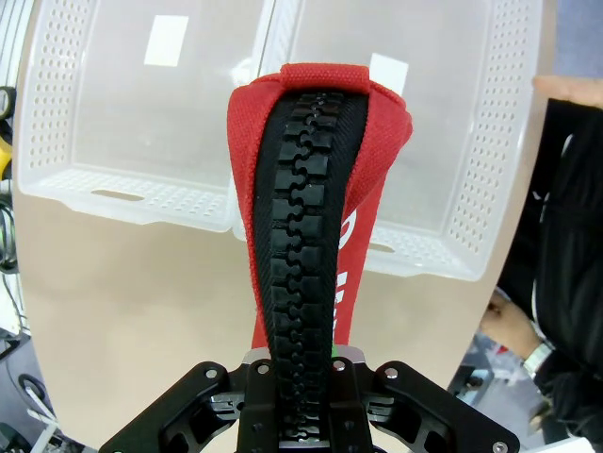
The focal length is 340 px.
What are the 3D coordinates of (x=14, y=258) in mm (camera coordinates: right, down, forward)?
(-509, 44, 453)

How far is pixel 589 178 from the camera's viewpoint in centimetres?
30.7

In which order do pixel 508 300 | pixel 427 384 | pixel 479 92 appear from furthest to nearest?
pixel 508 300 → pixel 479 92 → pixel 427 384

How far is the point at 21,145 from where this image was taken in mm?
225

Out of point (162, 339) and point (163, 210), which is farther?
point (162, 339)

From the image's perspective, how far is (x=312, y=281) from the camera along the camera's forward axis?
3.19 inches

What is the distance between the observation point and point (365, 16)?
265 millimetres

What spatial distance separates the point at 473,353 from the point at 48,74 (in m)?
1.299

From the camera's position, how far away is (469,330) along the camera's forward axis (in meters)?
0.371

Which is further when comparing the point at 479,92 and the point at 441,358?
the point at 441,358

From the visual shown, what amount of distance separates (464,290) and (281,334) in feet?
1.082

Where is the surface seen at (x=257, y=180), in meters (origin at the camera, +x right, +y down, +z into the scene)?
(-0.011, -0.013, 0.087)

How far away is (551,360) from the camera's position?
39.5 centimetres

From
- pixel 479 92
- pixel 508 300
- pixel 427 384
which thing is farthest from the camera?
pixel 508 300

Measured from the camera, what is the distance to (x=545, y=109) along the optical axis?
0.289m

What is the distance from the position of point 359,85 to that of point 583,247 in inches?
15.52

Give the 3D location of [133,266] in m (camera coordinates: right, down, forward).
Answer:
(-0.183, 0.036, 0.340)

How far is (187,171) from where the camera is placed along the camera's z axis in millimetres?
307

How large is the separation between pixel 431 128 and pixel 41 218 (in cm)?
43.6

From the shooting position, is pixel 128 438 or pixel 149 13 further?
pixel 149 13

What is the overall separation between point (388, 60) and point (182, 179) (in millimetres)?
222

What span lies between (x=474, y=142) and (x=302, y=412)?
0.959 feet

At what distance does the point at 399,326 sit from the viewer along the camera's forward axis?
36.6 cm
